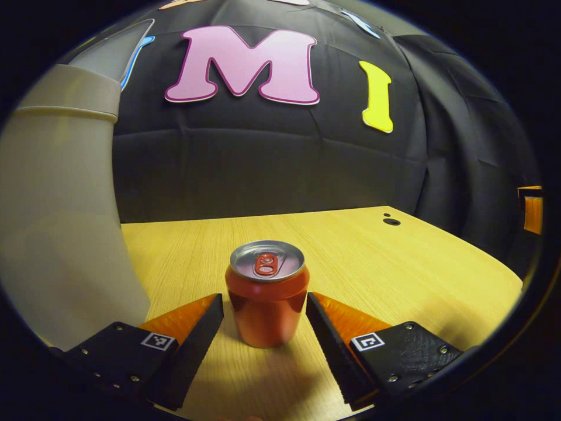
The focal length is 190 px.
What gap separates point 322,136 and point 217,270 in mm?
414

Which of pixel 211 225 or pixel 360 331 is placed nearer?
pixel 360 331

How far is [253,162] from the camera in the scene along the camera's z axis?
41.7 centimetres

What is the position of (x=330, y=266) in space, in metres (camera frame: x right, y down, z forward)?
(0.086, 0.107, 0.296)

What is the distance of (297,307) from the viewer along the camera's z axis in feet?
0.427

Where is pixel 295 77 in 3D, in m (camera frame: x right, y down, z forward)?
(0.046, -0.360, 0.337)

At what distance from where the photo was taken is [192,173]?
0.386m

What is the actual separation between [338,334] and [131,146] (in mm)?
493

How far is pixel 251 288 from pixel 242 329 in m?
0.068

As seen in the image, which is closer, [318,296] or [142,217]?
[318,296]

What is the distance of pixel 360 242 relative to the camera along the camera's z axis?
0.376 m

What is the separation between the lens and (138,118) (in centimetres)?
27.5

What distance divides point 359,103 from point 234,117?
348mm

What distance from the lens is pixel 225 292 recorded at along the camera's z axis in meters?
0.230

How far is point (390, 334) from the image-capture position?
6.3 cm

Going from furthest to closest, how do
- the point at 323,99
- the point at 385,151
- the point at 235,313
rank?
the point at 385,151 → the point at 323,99 → the point at 235,313

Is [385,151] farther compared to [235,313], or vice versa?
[385,151]

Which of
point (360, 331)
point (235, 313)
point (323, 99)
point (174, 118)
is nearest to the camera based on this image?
point (360, 331)

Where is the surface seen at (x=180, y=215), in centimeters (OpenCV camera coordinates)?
(-25.3, 1.3, 42.8)

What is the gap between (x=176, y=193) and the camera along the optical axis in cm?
39.7

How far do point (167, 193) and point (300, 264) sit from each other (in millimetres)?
397

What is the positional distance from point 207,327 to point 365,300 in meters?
0.213

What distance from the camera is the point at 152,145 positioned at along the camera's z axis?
321mm
